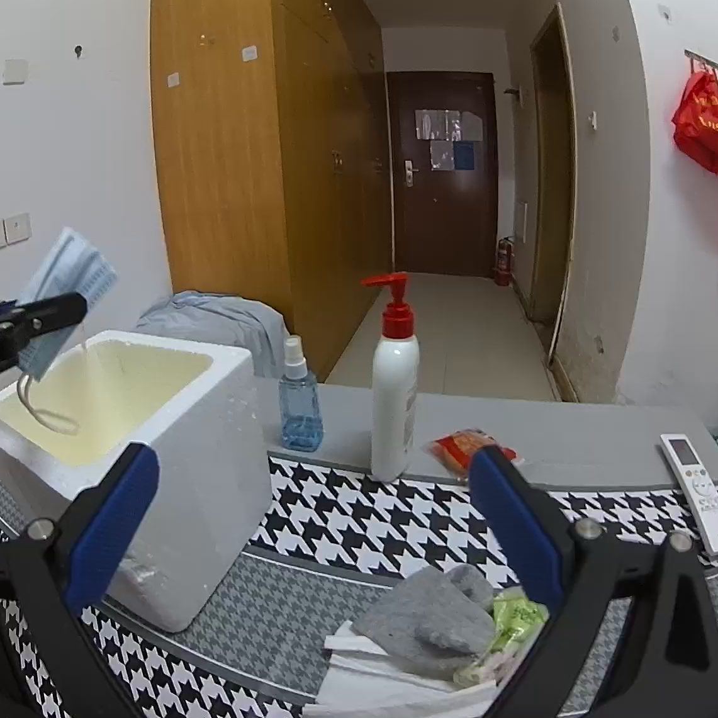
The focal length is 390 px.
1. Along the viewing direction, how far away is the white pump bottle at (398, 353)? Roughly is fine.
about 12 inches
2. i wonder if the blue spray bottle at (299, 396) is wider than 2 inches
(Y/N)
N
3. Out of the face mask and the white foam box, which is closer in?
the face mask
